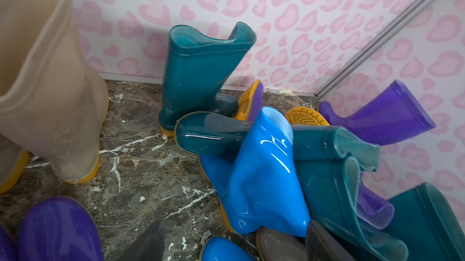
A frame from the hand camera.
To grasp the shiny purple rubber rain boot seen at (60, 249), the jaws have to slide left.
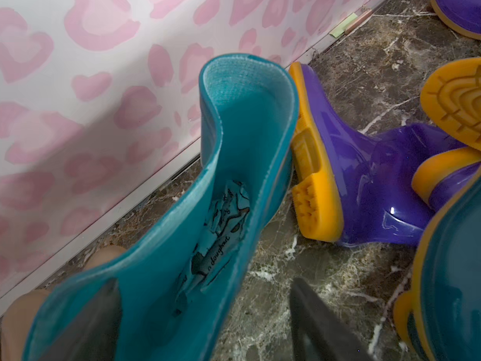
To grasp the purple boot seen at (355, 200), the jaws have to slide right.
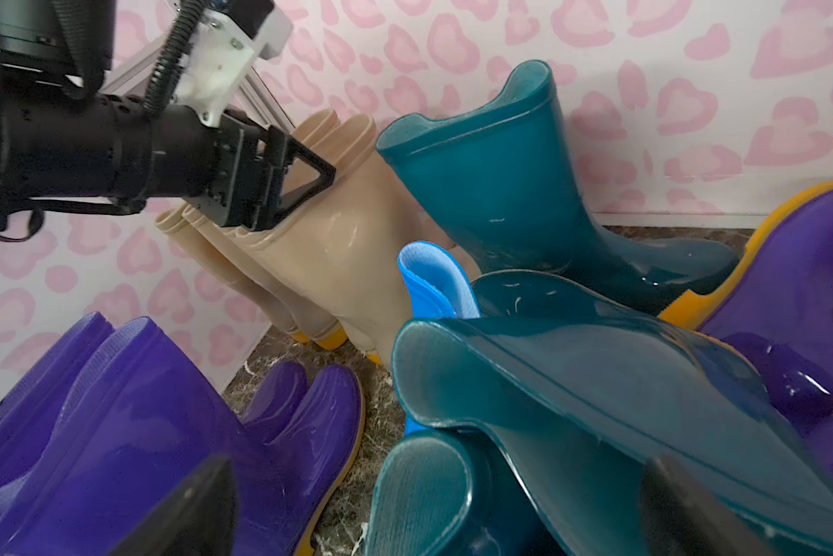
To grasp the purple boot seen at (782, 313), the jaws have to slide right.
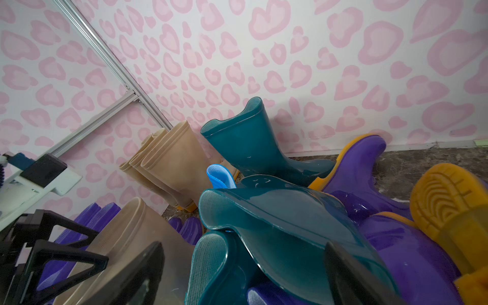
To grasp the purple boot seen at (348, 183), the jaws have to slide right.
